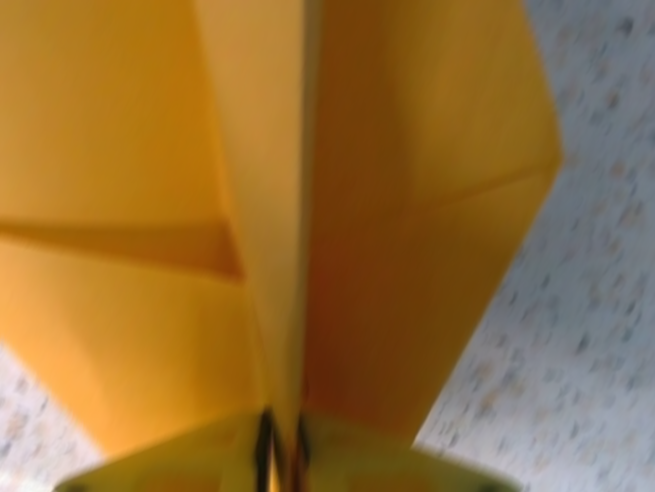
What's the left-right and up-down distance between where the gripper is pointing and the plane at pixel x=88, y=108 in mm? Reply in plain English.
Depth aside, aligning with the plane at pixel x=88, y=108 needs a move of 30 mm to the left and 56 mm up.

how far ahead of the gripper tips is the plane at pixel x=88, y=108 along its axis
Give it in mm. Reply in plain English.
To be level with the plane at pixel x=88, y=108, the gripper must still advance 13 mm.

